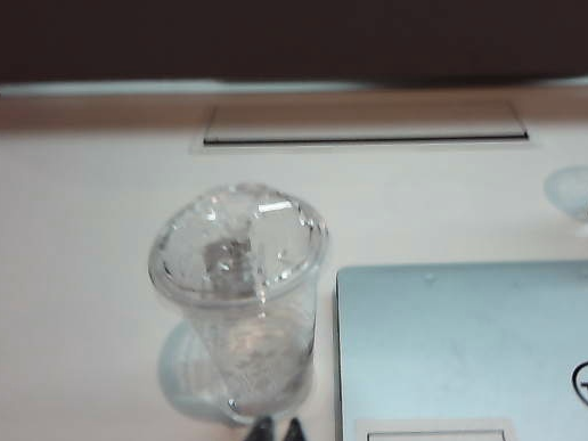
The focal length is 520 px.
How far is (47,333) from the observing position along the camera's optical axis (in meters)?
0.398

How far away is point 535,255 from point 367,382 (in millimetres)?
204

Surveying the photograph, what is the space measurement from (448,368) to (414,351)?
24 millimetres

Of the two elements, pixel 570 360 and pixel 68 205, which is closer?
pixel 570 360

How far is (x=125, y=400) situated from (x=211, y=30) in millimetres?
472

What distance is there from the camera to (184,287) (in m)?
0.252

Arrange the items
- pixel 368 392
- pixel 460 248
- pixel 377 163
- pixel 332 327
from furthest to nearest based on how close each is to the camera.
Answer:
pixel 377 163 > pixel 460 248 > pixel 332 327 > pixel 368 392

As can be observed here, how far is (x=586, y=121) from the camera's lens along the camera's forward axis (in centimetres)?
60.1

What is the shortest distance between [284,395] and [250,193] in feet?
0.408

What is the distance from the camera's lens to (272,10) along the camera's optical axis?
2.091 feet

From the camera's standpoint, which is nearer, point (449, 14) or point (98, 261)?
point (98, 261)

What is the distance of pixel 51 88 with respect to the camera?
72.8 centimetres

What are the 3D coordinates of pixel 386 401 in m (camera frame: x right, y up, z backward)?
(0.056, -0.110, -0.309)

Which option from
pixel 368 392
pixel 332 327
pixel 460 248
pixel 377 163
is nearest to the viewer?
pixel 368 392

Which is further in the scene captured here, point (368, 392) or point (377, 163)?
point (377, 163)

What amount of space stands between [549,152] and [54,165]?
0.542 m

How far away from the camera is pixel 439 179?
0.525 m

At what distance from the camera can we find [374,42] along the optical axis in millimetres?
657

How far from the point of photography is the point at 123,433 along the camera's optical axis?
12.90 inches

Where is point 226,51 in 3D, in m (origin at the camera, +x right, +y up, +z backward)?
(-0.086, 0.216, -0.676)

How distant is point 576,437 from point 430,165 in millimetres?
320

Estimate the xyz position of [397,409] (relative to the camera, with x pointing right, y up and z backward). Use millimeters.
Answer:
(62, -113, -304)

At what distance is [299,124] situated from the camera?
634 mm
